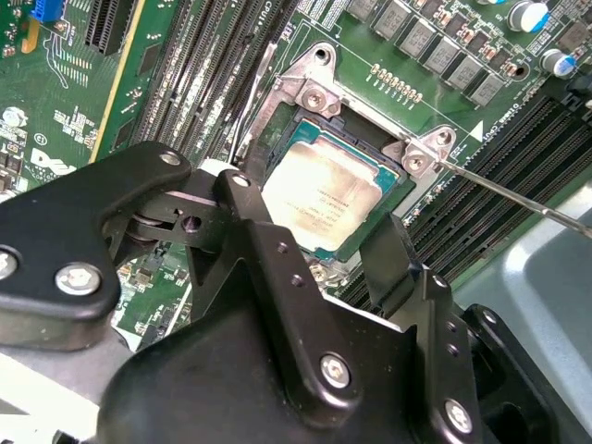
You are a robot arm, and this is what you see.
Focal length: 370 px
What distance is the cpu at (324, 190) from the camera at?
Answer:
14.8 centimetres
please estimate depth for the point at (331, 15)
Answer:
12.0 centimetres
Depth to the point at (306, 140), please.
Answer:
13.9 centimetres
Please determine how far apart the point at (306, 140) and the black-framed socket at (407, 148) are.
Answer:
3.9 centimetres
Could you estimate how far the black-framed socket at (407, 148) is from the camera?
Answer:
14.0 centimetres
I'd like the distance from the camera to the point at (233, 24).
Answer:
12.2 centimetres
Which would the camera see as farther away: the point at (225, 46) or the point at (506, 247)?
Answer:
the point at (506, 247)
